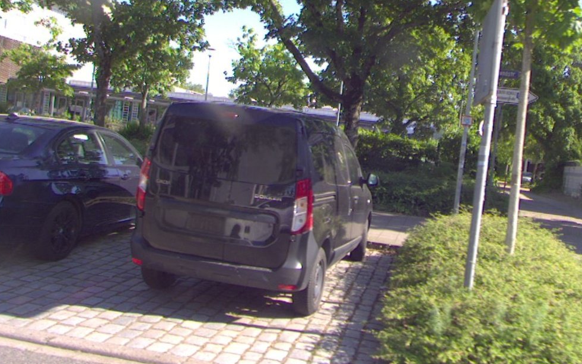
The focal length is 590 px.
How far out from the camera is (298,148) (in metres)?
4.89

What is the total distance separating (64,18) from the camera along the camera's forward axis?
19.0 meters

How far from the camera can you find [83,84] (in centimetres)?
7508

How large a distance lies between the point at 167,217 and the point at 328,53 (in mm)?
10214

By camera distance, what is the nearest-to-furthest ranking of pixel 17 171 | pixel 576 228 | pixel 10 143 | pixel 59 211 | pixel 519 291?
pixel 519 291, pixel 17 171, pixel 59 211, pixel 10 143, pixel 576 228

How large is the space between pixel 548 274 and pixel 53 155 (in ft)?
17.0

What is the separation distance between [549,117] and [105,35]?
32674mm

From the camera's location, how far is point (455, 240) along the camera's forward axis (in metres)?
6.35

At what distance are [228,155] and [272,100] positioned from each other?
28.3 m

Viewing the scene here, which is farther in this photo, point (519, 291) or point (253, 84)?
point (253, 84)

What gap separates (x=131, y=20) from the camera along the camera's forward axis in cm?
1592

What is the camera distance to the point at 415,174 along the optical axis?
50.5ft

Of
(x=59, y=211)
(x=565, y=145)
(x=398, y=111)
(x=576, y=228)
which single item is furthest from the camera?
(x=565, y=145)

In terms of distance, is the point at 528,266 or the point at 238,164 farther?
the point at 528,266

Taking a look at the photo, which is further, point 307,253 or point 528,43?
point 528,43

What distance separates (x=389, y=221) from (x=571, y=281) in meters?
6.63

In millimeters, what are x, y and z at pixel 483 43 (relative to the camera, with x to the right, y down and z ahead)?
(1667, -1153, 4925)

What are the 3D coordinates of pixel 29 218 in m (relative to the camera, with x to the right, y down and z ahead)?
(-2.53, 0.34, 5.99)

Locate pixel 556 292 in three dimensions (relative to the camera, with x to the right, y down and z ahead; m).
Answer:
(2.34, 0.93, 4.97)

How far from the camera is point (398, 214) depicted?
1295cm

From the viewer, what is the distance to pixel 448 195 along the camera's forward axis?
1311 centimetres

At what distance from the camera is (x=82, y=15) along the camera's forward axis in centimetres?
1834

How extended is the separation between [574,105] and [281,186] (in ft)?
136
